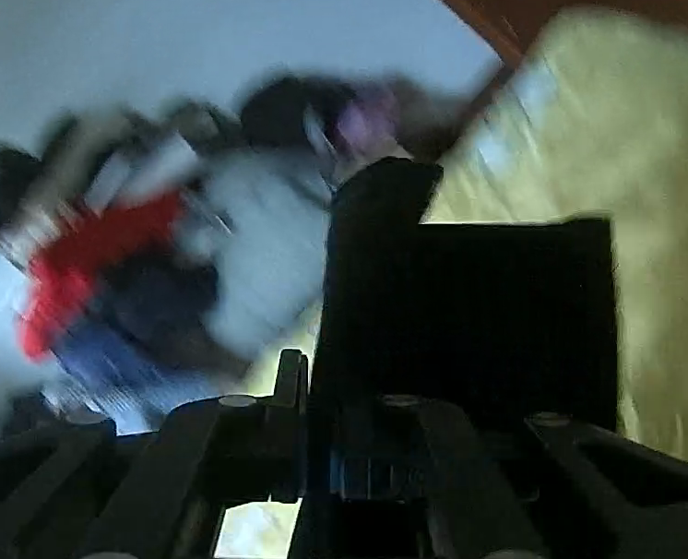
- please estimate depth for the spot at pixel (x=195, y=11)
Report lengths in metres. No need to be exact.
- About 2.23 metres.
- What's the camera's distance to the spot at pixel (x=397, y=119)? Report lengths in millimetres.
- About 2154 millimetres from the camera.
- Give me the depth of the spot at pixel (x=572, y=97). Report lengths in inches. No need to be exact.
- Estimated at 16 inches.
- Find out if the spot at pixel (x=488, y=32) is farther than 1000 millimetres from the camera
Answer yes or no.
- Yes.
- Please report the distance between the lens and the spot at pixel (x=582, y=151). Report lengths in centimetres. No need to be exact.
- Somewhere near 37 centimetres.
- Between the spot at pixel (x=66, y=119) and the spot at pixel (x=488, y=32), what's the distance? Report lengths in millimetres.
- Approximately 1560 millimetres.
